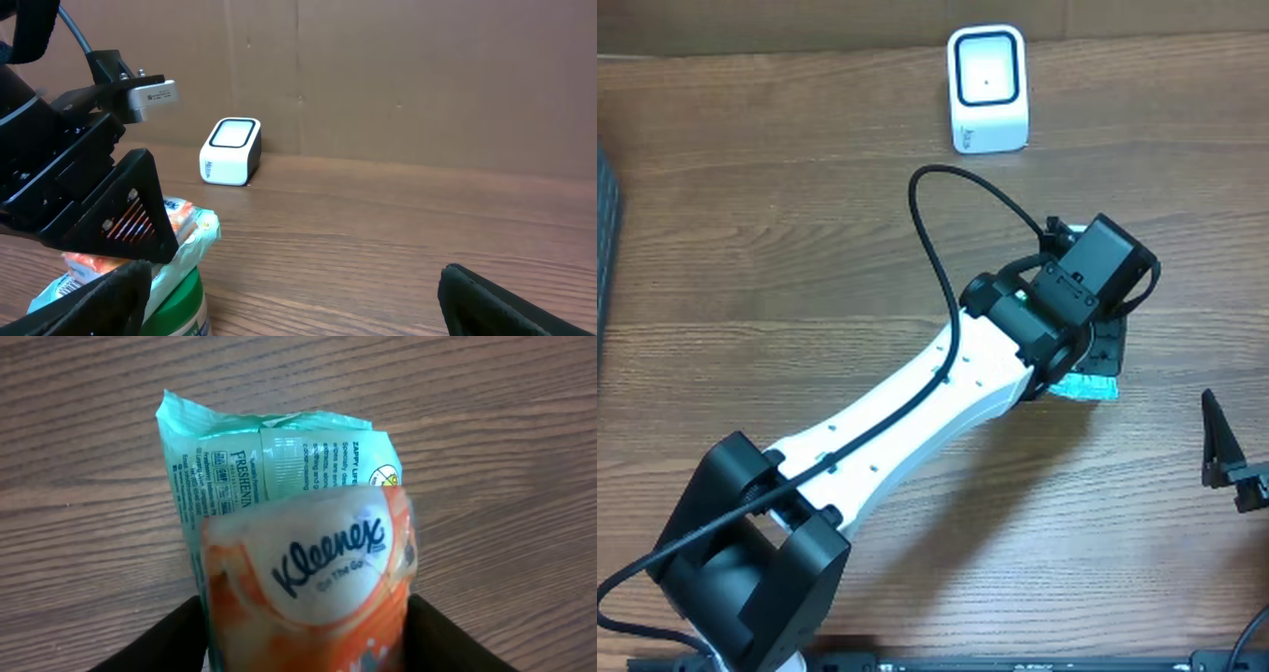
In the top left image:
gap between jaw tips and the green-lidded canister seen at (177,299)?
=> 15.3 centimeters.
